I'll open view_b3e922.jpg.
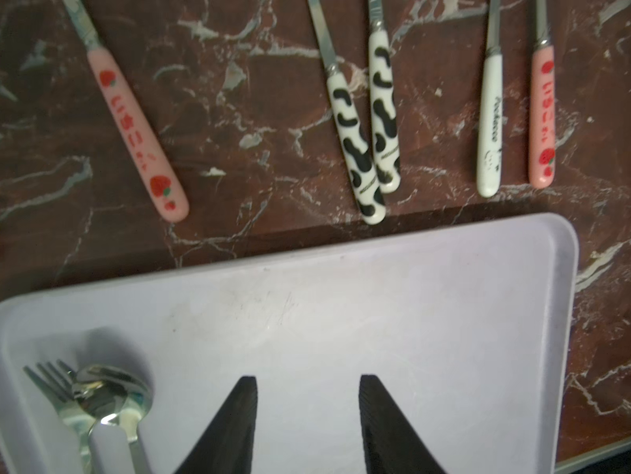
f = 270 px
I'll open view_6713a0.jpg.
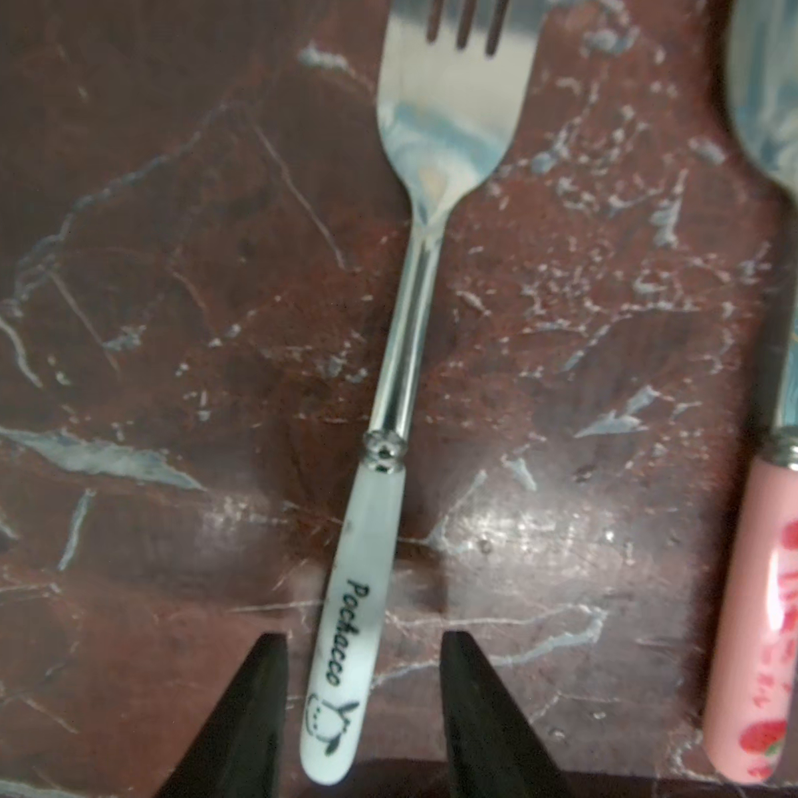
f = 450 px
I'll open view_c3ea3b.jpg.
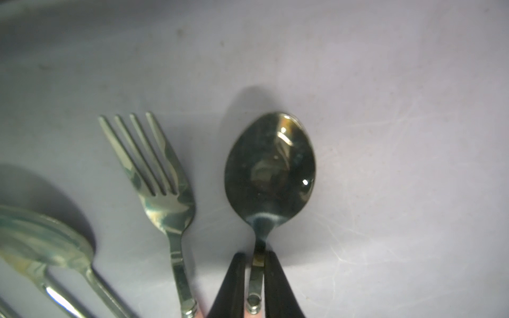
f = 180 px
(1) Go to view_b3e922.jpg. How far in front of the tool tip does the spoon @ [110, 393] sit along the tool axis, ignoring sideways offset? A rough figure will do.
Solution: Depth-wise, along the approach, the spoon @ [110, 393] lies in front of the fingers by 3 cm.
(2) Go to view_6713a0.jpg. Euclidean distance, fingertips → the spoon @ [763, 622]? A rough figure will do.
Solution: Distance from the fingertips to the spoon @ [763, 622]: 8 cm.
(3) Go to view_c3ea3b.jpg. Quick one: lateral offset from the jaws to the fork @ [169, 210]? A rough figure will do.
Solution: I need to move sideways to line up with the fork @ [169, 210], and the move is 4 cm left.
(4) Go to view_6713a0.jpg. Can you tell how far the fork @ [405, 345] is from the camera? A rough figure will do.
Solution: The fork @ [405, 345] sits 8 cm from the camera.
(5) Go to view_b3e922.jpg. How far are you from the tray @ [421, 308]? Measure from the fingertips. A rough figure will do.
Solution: From the fingertips, the distance to the tray @ [421, 308] comes to 13 cm.
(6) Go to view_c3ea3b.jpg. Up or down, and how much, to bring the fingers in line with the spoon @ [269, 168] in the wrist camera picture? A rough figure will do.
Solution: Looking through the wrist camera, the vertical separation between the gripper's forward line and the spoon @ [269, 168] is 5 cm up.
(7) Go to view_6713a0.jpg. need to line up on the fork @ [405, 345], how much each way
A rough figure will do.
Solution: To point right at the fork @ [405, 345], I need to shift 1 cm right and 6 cm up.
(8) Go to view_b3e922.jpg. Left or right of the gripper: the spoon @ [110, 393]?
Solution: With the gripper as reference, the spoon @ [110, 393] sits to the left.
